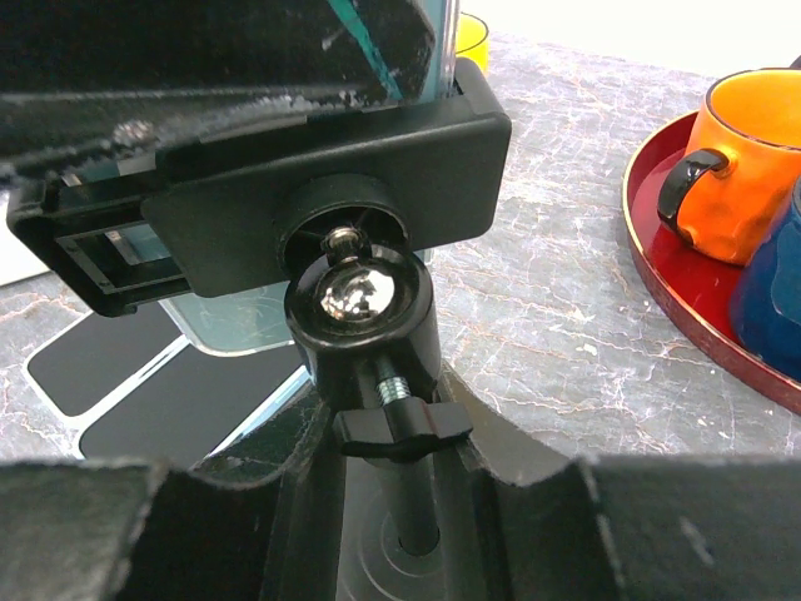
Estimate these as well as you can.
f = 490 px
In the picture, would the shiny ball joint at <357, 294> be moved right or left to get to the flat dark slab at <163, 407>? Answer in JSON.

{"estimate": "left"}

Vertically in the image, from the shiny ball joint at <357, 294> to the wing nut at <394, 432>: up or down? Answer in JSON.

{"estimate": "down"}

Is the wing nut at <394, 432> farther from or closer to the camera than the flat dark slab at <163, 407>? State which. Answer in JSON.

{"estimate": "closer"}

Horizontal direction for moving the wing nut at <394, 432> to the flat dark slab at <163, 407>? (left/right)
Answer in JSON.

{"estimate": "left"}

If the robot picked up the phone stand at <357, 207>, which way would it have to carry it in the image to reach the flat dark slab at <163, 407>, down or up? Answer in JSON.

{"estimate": "down"}

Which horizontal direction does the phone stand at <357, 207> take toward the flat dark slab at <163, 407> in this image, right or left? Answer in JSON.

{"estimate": "left"}

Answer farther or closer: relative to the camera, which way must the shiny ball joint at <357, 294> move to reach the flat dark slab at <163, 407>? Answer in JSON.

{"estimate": "farther"}

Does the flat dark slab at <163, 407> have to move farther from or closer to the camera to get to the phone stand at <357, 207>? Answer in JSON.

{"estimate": "closer"}

